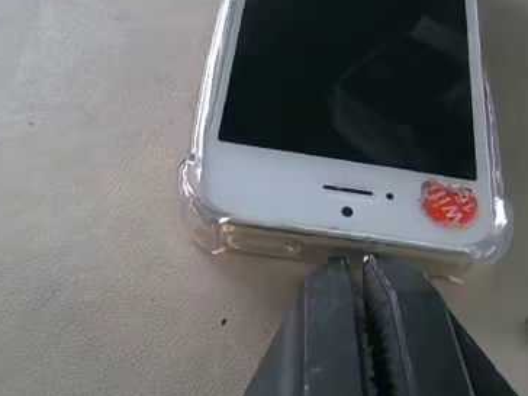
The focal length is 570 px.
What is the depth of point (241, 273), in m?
0.108
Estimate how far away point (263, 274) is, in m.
0.106
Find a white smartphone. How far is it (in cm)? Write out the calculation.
Position in the image: (348, 66)
Edge pixels: (200, 87), (489, 87)
Apparent span = 489 − 200 = 289 px
Physical span ≈ 6.2 cm
Distance = focal length × physical span / apparent span = 570 × 6.2 / 289 = 12.2 cm
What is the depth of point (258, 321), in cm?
10.4
